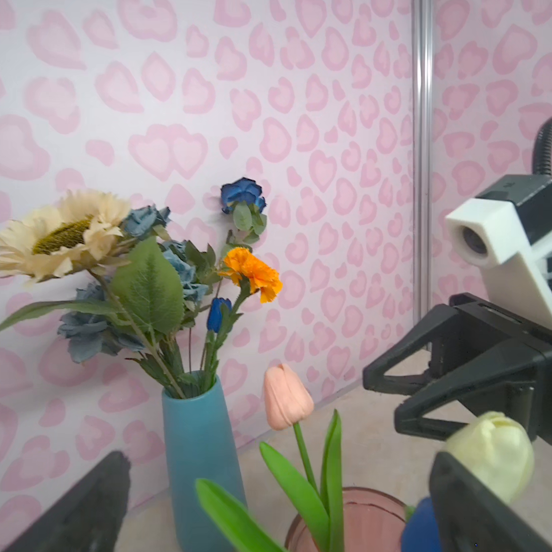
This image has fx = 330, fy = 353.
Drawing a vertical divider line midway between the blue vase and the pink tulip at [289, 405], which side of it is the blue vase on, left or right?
left
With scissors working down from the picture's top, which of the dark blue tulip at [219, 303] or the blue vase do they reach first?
the dark blue tulip
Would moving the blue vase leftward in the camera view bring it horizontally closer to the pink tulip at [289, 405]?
no
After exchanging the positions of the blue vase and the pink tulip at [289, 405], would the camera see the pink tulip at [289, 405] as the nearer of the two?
no
